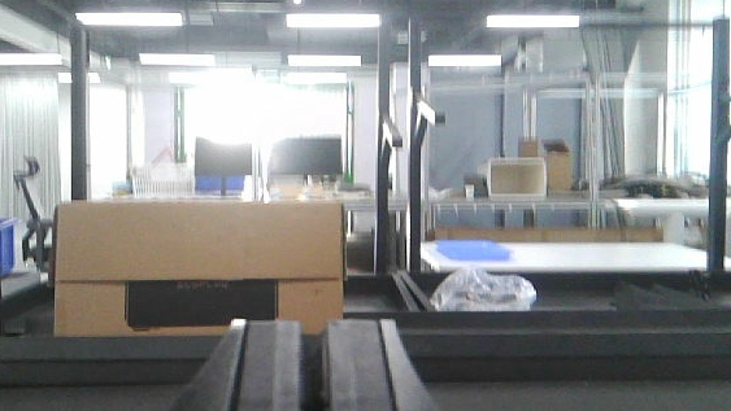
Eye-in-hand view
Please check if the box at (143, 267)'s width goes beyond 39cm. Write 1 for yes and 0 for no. 0
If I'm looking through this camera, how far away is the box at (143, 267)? 103.7cm.
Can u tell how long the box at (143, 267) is 45.7cm.
